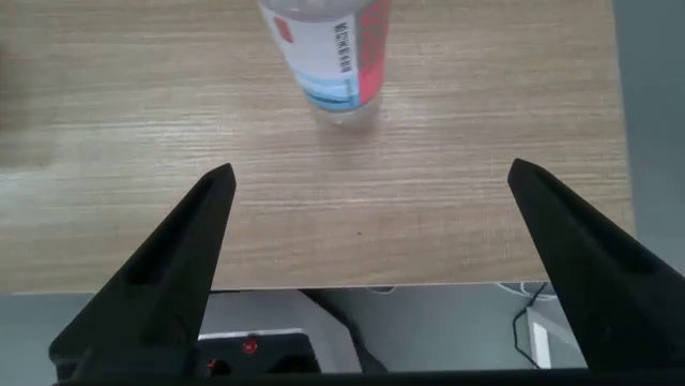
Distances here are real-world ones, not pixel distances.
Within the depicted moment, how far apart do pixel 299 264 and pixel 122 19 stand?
27.2 centimetres

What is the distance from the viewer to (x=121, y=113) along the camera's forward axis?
0.302 metres

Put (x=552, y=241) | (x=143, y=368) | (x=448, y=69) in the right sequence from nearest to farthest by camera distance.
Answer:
1. (x=143, y=368)
2. (x=552, y=241)
3. (x=448, y=69)

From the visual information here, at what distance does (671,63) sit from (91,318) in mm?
1469

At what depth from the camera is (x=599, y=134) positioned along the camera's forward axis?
0.904 feet

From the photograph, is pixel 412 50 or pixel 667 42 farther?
pixel 667 42

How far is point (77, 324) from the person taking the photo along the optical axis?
0.066m

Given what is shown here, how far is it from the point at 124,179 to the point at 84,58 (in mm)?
121

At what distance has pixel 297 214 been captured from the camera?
0.284 metres

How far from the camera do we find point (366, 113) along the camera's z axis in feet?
0.952

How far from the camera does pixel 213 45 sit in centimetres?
30.6

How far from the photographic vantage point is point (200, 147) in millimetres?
294

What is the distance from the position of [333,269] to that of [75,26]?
1.051ft

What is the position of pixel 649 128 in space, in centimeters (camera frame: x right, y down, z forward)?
(91.4, -19.0, 102.5)

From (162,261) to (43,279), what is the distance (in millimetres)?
294

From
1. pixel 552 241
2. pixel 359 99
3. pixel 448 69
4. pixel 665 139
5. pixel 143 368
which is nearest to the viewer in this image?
pixel 143 368

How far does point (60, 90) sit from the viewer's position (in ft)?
1.012

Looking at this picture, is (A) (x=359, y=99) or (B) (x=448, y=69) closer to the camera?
(A) (x=359, y=99)

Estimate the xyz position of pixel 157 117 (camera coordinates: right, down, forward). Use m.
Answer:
(-0.158, -0.064, 0.300)

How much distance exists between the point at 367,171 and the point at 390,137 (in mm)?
33

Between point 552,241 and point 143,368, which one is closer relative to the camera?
point 143,368

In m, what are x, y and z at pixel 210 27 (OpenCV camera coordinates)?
(-0.116, -0.146, 0.308)

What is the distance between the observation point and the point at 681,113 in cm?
100.4
